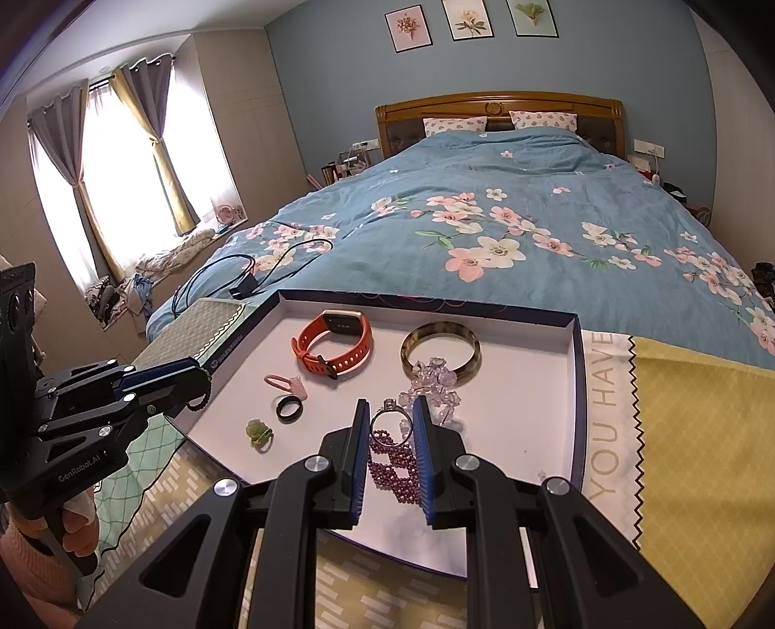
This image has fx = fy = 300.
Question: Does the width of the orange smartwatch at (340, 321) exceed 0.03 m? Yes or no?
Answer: Yes.

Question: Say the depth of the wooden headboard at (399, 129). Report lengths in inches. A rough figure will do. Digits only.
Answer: 72

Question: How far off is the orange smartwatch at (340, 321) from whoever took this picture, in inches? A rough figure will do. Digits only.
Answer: 10

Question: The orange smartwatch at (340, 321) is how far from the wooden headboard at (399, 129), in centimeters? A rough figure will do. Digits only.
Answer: 219

